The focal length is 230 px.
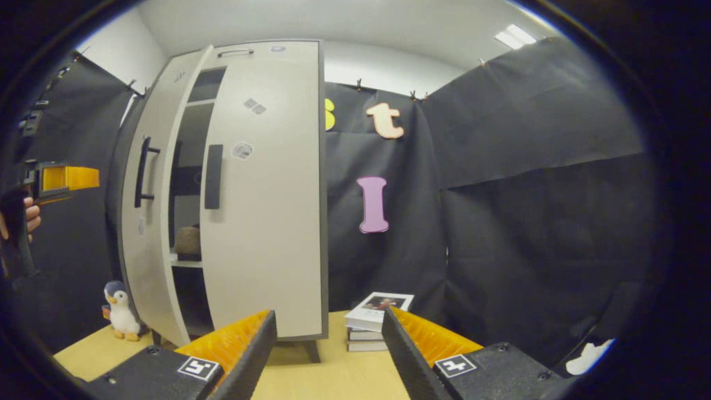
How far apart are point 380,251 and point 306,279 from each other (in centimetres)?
67.7

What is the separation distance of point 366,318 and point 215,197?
1.809 ft

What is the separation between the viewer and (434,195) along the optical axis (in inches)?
46.20

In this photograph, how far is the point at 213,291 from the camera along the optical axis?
0.36 metres

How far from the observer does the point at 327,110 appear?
1126 mm

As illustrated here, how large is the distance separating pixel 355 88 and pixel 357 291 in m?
1.31

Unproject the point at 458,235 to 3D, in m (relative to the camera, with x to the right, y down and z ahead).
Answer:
(0.558, 0.195, 1.079)

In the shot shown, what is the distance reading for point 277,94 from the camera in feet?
1.53

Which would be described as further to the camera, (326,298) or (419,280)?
(419,280)

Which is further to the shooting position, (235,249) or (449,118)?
(449,118)

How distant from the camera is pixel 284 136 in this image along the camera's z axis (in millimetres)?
461

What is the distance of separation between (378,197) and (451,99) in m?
0.80

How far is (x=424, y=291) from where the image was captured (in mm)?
1103

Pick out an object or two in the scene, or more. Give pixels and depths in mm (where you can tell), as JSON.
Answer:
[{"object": "rounded shoe", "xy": [188, 240], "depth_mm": 363}, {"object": "pale wood counter", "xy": [322, 398]}]

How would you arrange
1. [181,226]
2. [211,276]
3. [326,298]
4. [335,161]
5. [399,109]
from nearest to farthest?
[211,276], [326,298], [181,226], [335,161], [399,109]

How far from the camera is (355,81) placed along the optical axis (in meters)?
1.23

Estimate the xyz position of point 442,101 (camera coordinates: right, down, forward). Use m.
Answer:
(0.542, -0.675, 1.138)

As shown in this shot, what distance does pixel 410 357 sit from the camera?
0.266 feet
